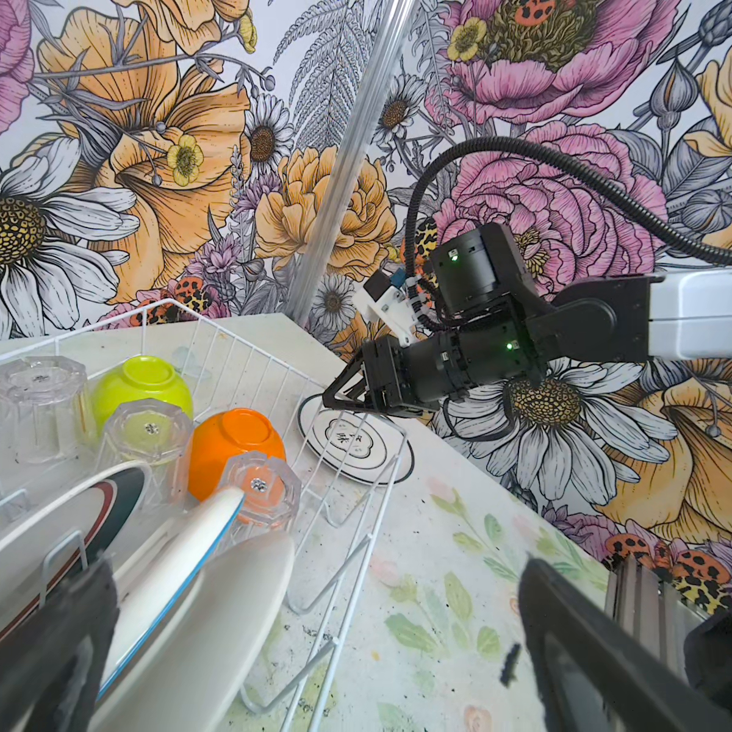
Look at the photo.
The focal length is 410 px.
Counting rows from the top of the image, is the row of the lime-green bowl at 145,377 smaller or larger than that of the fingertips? smaller
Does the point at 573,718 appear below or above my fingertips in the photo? below
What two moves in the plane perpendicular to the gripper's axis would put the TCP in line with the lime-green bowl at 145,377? 17.5 cm to the left, 12.4 cm down
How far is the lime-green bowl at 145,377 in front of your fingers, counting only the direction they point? 31.1 cm
